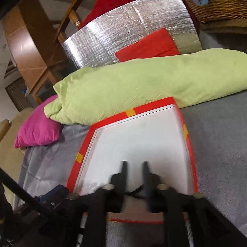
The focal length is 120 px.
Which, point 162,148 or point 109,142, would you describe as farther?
point 109,142

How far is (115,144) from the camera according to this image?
0.288 meters

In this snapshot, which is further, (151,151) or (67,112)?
(67,112)

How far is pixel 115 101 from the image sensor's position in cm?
32.9

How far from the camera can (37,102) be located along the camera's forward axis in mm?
939

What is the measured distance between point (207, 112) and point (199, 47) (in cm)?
71.5

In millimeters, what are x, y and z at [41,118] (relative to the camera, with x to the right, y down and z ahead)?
(-434, -35, 510)

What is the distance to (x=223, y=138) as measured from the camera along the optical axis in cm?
15.3

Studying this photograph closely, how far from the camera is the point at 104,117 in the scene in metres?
0.366

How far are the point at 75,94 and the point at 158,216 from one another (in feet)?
1.328

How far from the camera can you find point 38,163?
492 millimetres

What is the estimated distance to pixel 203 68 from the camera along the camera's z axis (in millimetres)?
215

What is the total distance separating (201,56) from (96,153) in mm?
420

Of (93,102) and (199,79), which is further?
(93,102)

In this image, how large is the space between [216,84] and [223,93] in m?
0.030

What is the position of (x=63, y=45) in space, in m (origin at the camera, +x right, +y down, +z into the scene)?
(-0.555, -0.711, 0.769)

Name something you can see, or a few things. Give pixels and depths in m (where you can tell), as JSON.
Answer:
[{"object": "box", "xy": [151, 108], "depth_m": 0.304}, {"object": "black cord", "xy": [134, 192]}]

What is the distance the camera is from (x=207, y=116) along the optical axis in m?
0.211
